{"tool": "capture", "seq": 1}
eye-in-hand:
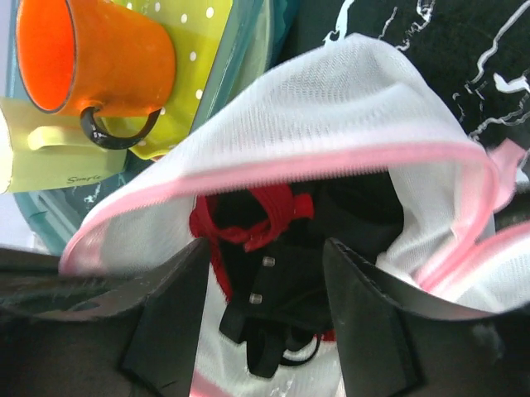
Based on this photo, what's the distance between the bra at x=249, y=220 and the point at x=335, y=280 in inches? ~2.0 inches.
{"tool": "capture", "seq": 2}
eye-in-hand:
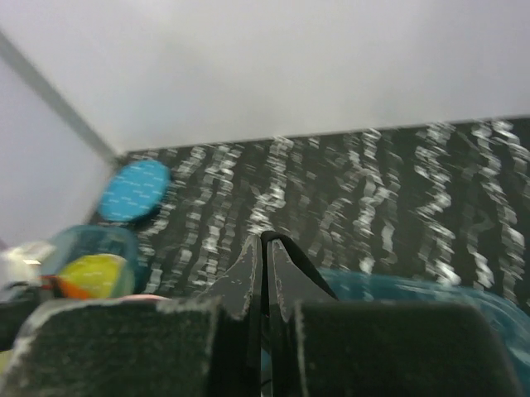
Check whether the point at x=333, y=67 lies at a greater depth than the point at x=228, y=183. No.
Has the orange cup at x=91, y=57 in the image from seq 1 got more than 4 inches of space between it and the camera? Yes.
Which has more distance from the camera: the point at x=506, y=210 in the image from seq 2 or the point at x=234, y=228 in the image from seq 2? The point at x=234, y=228 in the image from seq 2.
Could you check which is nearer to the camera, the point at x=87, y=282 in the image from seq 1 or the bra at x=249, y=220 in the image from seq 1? The point at x=87, y=282 in the image from seq 1.
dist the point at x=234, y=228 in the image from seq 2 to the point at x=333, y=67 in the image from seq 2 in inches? ~15.2 inches.
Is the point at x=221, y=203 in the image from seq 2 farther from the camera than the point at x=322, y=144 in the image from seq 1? Yes.
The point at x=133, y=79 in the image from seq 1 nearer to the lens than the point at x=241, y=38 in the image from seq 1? No.
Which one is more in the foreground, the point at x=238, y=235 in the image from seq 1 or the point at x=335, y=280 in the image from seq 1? The point at x=335, y=280 in the image from seq 1.
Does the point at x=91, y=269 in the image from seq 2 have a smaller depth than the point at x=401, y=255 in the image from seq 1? No.
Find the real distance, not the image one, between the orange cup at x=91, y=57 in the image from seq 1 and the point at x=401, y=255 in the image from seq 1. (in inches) ~8.6 inches.
